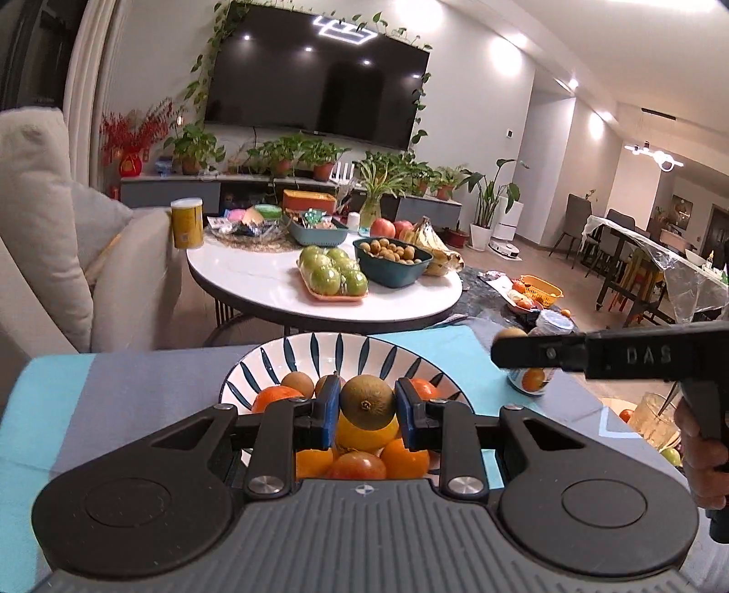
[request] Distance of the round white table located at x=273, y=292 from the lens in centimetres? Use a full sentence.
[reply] The depth of the round white table located at x=273, y=292 is 68.2 cm.
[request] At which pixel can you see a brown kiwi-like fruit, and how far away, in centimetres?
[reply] x=367, y=402, 13.5 cm
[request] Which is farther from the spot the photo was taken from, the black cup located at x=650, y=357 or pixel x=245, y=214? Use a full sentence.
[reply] I don't see the black cup anywhere in the frame.
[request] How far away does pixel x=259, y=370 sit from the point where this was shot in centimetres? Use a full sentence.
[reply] Pixel x=259, y=370 lies at roughly 25.6 cm from the camera.
